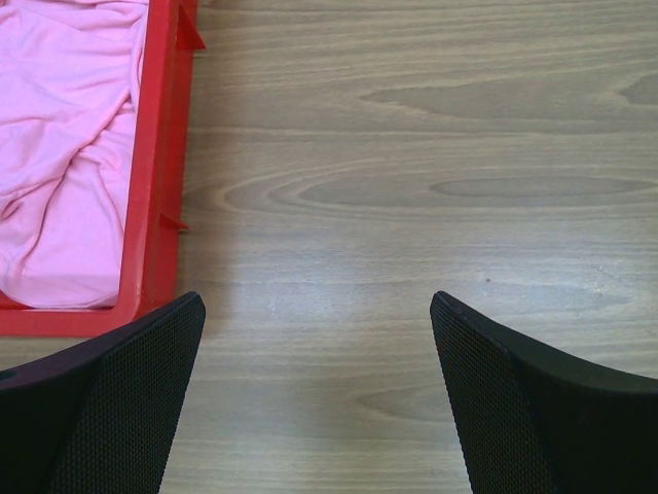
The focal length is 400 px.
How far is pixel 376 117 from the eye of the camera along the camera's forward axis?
30.3 centimetres

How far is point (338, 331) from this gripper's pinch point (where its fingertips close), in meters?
0.135

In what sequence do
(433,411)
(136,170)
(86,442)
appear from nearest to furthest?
(86,442), (136,170), (433,411)

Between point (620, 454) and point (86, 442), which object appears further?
point (86, 442)

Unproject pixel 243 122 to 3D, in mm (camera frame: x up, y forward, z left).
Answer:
(100, 311, 69)

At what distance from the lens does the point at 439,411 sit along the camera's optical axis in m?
0.265

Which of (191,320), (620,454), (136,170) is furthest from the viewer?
(136,170)

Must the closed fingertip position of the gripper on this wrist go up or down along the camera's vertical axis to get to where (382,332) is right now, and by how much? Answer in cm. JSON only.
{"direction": "down", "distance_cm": 3.7}

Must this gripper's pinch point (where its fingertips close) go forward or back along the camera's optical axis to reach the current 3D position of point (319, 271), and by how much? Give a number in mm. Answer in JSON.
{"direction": "forward", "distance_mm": 138}

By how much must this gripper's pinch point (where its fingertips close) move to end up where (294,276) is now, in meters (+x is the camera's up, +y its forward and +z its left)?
(0.001, 0.138, 0.020)

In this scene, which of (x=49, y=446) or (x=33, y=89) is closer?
(x=49, y=446)

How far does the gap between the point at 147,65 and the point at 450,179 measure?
211 mm

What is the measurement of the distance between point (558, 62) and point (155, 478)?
0.356 meters

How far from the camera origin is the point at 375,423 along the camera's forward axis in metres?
0.267

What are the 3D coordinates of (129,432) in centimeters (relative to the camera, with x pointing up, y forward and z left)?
(-4.4, 9.6, 4.9)

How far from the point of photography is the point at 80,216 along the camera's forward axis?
0.976ft

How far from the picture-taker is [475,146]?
29.4 cm

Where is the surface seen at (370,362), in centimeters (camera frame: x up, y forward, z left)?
(-7.5, 27.4, -2.6)

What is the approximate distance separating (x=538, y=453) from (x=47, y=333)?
236mm

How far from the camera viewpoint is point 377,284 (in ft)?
0.926

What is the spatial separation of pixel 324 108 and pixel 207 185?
10.7 cm

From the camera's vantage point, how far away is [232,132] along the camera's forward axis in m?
0.310

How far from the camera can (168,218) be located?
0.256m

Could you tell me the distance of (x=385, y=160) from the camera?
11.70 inches

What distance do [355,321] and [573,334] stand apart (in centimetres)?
14.6

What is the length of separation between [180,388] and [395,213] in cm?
20.1

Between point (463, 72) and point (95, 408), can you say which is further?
point (463, 72)
